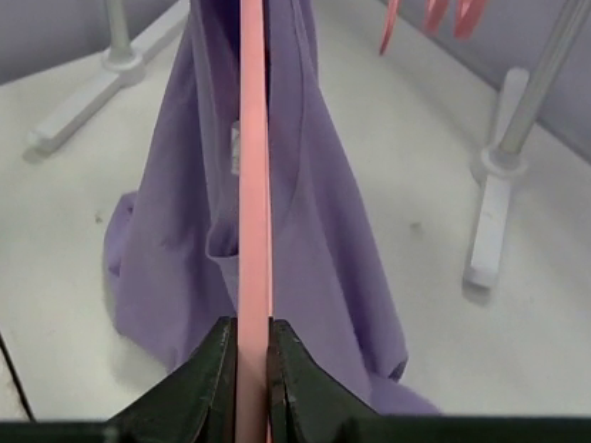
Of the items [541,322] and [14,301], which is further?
[541,322]

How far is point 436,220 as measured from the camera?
65.5 centimetres

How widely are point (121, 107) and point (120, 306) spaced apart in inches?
13.29

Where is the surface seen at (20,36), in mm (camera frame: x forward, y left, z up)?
(749, 376, 253)

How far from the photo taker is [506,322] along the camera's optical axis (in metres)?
0.578

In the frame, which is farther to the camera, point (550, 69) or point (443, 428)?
point (550, 69)

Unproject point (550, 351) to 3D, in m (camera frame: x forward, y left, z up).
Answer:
(0.563, -0.250, -0.128)

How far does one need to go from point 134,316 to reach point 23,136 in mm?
340

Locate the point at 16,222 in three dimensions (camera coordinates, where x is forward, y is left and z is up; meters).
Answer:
(0.601, 0.310, -0.001)

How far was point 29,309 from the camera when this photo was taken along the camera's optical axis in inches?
21.12

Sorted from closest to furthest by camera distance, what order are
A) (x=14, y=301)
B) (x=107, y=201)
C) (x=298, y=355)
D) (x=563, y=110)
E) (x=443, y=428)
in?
(x=443, y=428) → (x=298, y=355) → (x=14, y=301) → (x=107, y=201) → (x=563, y=110)

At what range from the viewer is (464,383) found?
0.533 metres

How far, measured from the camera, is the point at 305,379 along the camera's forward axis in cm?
9.7

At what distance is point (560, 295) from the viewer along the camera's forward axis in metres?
0.606

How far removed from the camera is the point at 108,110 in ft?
2.371

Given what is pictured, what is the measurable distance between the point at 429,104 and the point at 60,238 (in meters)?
0.505

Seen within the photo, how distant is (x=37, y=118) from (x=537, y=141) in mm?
644

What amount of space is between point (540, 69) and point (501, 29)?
0.819 ft

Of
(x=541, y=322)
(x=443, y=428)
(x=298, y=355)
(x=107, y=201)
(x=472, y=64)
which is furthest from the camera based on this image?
(x=472, y=64)

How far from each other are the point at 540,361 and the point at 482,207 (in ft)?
0.587

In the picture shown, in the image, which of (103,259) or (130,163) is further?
(130,163)

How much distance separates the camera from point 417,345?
0.554m

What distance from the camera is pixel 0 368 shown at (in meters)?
0.496
